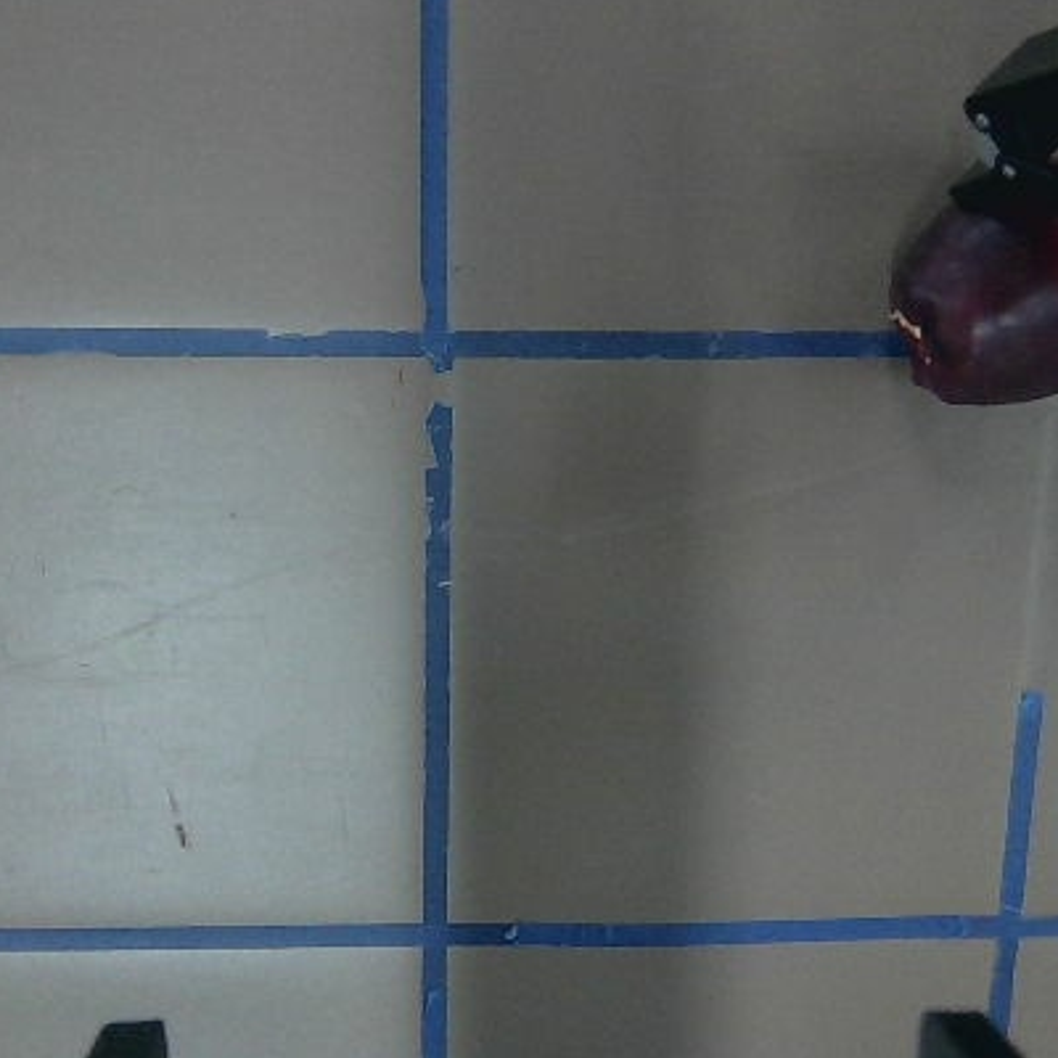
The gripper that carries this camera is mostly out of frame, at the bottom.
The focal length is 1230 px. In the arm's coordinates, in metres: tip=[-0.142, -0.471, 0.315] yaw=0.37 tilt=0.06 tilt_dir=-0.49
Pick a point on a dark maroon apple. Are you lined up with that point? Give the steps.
Dark maroon apple: pixel (1024, 305)
Spot straight below the gripper: (446, 621)
Offset right in the picture ≈ 0.192 m
Offset up in the picture ≈ 0.111 m
Picture right, in the arm's axes = (cos(yaw), sin(yaw)) = (cos(0.37), sin(0.37)) = (0.932, 0.362)
Picture up, in the arm's axes = (-sin(yaw), cos(yaw)) = (-0.362, 0.932)
Move = offset right × picture right + offset up × picture up = 0.192 × (0.932, 0.362) + 0.111 × (-0.362, 0.932) = (0.139, 0.173) m
Target = tip + move = (-0.142, -0.471) + (0.139, 0.173) = (-0.003, -0.298) m
Distance to move = √(0.139² + 0.173²) = 0.222 m
Lined up (within 0.02 m)? 0.222 ≥ 0.02, so no
